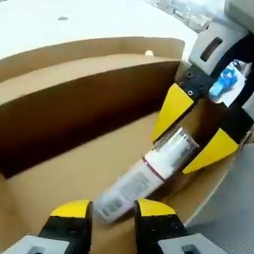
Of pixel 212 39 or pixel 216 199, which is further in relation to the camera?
pixel 216 199

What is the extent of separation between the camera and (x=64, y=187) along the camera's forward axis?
0.165 meters

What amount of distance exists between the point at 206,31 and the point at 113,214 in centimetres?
18.1

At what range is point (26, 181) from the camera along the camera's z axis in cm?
15.3

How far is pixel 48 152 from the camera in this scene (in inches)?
7.14

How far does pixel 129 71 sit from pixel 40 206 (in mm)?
191

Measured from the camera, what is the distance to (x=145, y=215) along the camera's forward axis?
0.264 ft

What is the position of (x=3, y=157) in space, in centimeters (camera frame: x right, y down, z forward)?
(-14.6, 3.5, 14.2)

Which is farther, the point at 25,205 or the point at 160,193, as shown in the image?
the point at 160,193

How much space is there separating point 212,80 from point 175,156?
65mm

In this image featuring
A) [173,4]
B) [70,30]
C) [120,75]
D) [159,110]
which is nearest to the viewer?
[120,75]

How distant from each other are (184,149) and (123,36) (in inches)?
11.35

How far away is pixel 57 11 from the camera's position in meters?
0.432

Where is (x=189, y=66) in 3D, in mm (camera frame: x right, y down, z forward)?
(49, -46, 108)

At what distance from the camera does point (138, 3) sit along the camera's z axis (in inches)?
29.91

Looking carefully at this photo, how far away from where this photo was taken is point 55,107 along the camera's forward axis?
0.150 metres

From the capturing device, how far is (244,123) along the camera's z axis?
0.308 feet

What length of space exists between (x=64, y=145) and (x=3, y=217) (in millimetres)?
122

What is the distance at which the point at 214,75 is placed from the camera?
0.344 ft

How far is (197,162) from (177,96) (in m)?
0.052

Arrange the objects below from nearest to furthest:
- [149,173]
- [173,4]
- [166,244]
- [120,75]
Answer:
[166,244] < [149,173] < [120,75] < [173,4]

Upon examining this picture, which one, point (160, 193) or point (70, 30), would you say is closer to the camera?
point (160, 193)

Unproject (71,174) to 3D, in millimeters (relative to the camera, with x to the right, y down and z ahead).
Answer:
(-67, 58, 176)
